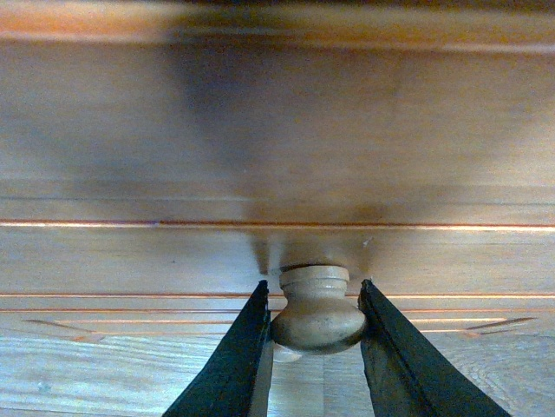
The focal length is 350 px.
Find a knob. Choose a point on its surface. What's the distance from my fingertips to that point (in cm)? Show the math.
Where the fingertips would meet: at (304, 290), depth ≈ 10.0 cm
Knob: at (318, 315), depth ≈ 8.0 cm
Ahead = object depth - fingertip depth = 8.0 - 10.0 = -2.0 cm
Right of the fingertips ≈ 0.2 cm
Down from the fingertips ≈ 0.1 cm
Distance = √(ahead² + right² + down²) = √((-2.0)² + 0.2² + 0.1²) = 2.0 cm
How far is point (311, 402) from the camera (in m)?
0.368
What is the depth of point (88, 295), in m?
0.114
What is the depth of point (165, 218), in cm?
6.6
